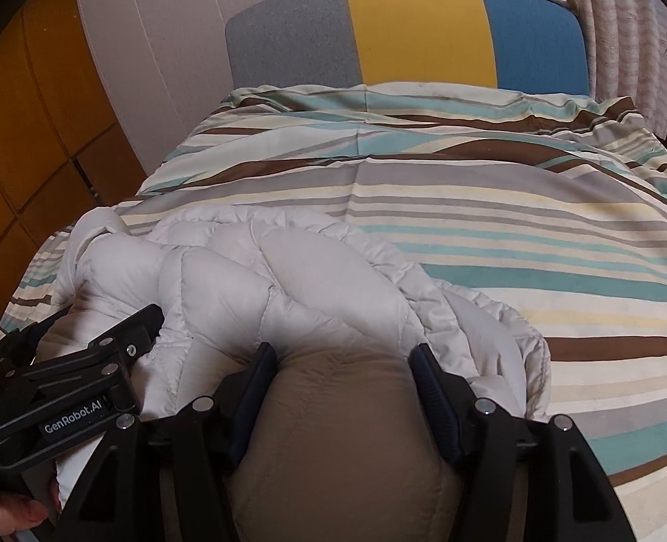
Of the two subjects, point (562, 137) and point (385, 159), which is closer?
point (385, 159)

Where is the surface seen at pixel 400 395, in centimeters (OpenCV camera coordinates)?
(2.4, 4.4, 9.2)

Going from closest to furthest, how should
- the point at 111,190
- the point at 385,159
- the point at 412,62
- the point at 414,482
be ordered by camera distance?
the point at 414,482
the point at 385,159
the point at 412,62
the point at 111,190

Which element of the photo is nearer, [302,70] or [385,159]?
[385,159]

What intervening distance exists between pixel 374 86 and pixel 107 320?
29.02 inches

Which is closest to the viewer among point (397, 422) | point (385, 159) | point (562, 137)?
point (397, 422)

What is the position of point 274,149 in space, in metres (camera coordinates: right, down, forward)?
(-0.089, -0.181, 0.392)

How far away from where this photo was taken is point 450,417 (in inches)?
2.68

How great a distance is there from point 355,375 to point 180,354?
3.09 inches

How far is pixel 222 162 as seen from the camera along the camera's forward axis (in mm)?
399

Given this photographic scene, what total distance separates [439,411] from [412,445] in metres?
0.014

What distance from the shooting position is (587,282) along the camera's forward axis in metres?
0.144

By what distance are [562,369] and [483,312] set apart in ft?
0.236

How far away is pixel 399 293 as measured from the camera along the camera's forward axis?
12.6cm

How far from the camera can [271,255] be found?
0.143 m

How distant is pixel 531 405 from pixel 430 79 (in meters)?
0.786

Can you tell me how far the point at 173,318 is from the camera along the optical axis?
0.396 ft

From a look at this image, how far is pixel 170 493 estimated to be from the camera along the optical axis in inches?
1.93

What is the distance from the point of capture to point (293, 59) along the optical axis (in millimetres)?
626

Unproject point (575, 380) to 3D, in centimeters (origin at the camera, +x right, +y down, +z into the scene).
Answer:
(13.9, 6.1, 10.9)

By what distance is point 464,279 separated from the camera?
17.1 centimetres

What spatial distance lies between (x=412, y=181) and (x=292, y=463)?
23.5 centimetres
